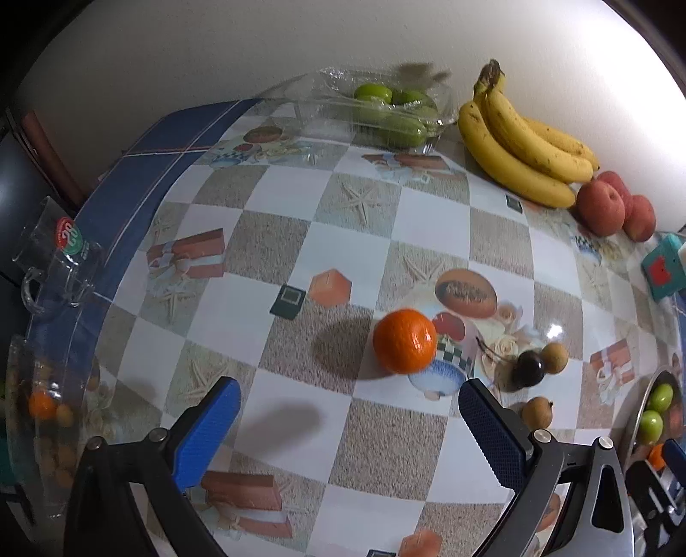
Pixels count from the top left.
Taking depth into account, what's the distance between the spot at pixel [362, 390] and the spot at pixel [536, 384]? 130 mm
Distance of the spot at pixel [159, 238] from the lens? 213 mm
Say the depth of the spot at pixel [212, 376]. 166 mm
